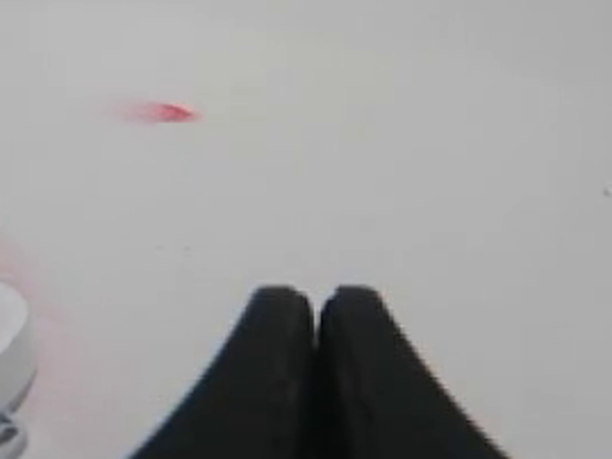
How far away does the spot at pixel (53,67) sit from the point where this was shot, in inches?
18.8 inches or so.
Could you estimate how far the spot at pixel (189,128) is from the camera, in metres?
0.448 metres.
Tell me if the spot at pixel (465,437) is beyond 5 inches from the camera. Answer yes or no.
No
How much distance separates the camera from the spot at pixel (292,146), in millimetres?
Looks like 440 millimetres.
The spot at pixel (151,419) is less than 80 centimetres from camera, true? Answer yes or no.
Yes
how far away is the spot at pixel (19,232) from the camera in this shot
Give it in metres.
It's 0.398 metres away.
